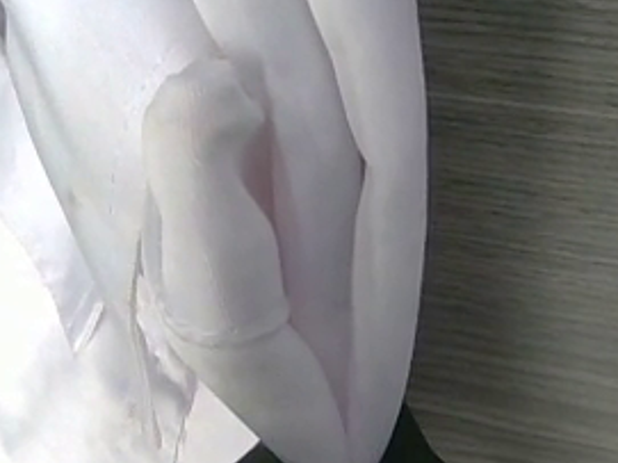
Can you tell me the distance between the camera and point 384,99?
0.12 meters

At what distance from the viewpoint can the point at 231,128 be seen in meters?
0.11

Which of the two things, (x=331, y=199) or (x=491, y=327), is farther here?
(x=491, y=327)

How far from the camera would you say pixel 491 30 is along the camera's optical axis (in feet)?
0.75

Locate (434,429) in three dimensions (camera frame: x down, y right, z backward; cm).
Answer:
(5.9, 3.7, -25.9)

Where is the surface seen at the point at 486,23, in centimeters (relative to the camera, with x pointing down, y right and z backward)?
(-5.3, 4.5, -22.8)

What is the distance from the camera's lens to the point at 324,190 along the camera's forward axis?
0.366ft

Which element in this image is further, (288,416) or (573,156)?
(573,156)

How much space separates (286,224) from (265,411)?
2.3cm

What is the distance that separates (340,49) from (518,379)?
157 millimetres

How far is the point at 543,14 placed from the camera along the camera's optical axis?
0.22 meters

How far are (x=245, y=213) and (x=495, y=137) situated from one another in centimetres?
14.1

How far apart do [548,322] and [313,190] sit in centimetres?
14.8

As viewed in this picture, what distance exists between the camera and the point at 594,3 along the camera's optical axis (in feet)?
0.72

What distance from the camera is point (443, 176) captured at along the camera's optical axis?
0.24 metres

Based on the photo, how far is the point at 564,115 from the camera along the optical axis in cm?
22.7
